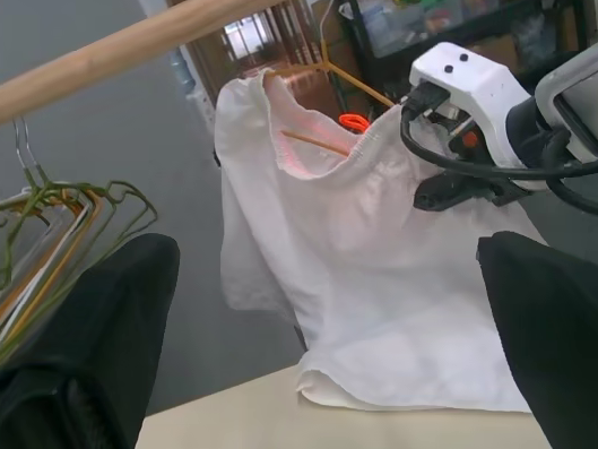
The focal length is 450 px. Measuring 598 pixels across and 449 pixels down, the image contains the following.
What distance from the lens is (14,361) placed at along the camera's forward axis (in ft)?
0.201

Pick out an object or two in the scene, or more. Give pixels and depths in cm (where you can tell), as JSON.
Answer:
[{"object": "white shorts", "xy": [361, 283], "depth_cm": 42.2}, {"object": "yellow-gold wire hanger", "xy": [354, 79]}, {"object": "orange-red drawstring", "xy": [352, 122]}, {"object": "wooden rail", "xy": [136, 44], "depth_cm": 32.1}]

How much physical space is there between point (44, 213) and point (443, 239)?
1.281ft

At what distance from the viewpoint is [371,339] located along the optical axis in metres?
0.400

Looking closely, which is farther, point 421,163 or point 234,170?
point 234,170

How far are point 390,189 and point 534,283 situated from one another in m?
0.290

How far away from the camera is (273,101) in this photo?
1.366ft

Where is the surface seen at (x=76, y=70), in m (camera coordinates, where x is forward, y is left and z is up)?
(0.326, 0.166, 0.115)

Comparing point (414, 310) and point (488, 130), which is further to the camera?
point (414, 310)

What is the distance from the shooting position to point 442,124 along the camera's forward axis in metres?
0.306

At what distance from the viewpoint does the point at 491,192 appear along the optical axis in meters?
0.307

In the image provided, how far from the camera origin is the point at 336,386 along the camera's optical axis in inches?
14.81

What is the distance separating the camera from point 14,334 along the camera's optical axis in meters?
0.359

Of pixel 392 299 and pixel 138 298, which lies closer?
pixel 138 298

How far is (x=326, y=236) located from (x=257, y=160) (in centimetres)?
10.5

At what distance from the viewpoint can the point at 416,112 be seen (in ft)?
0.960

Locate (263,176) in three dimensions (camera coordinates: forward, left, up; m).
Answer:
(0.448, 0.035, 0.048)

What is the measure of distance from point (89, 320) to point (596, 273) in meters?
0.078
